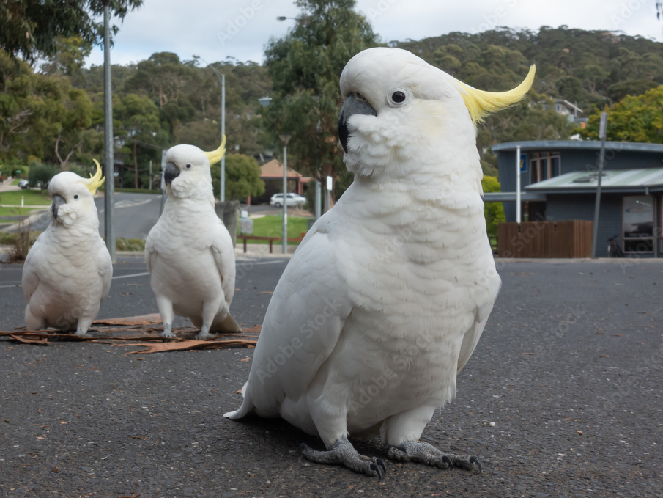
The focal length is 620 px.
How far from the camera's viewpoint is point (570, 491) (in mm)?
2063

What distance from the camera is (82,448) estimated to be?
2387 mm

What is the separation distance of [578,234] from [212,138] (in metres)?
32.3

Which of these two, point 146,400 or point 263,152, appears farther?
point 263,152

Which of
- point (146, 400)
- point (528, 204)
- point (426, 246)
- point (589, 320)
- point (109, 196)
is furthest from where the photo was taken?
point (528, 204)

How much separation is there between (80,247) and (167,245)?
0.60 m

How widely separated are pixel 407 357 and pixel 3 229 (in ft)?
95.2

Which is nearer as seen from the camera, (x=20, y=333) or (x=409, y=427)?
(x=409, y=427)

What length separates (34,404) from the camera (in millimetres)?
2971

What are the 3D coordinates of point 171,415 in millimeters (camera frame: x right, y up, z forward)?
(-750, -777, 2886)

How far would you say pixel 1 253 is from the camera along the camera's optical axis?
1763cm

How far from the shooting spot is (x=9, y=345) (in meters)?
4.33

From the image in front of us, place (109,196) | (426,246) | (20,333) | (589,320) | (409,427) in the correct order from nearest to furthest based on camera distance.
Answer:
(426,246), (409,427), (20,333), (589,320), (109,196)

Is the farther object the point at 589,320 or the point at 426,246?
the point at 589,320

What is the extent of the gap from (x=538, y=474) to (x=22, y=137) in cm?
2101

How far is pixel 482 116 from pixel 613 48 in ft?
269

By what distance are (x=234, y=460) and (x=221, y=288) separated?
8.23ft

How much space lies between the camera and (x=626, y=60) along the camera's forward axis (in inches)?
2416

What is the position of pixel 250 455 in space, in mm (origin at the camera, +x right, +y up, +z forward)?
(-308, -782, 2335)

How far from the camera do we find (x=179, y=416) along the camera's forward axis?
113 inches

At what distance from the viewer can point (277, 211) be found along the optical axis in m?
48.5

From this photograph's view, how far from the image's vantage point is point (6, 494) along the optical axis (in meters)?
1.95

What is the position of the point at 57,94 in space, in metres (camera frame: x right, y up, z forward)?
(-8.59, 4.82, 19.36)
